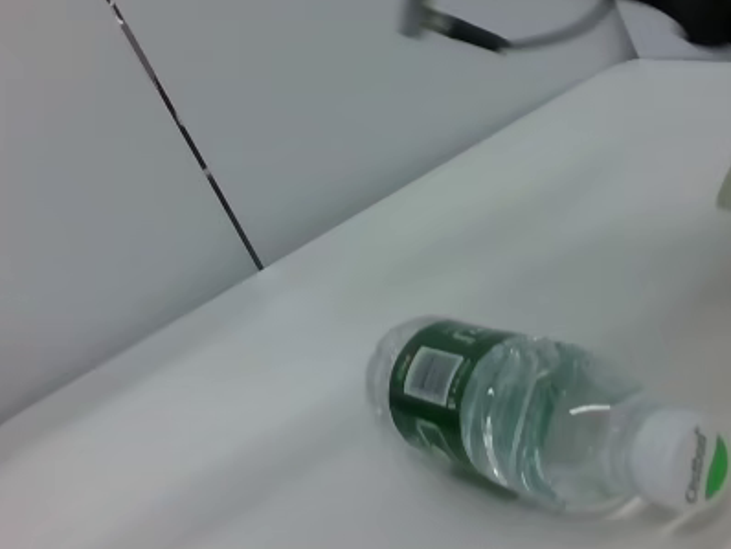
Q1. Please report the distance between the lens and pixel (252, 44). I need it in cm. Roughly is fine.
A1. 85 centimeters or so.

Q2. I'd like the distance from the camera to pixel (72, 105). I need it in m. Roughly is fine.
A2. Approximately 0.82 meters.

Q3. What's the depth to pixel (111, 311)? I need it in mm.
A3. Estimated at 868 millimeters.

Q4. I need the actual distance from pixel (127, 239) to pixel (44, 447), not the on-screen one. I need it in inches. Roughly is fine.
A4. Roughly 7 inches in a straight line.

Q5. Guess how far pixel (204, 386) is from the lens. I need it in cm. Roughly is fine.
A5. It's 72 centimeters away.

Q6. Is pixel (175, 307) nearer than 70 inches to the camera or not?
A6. yes

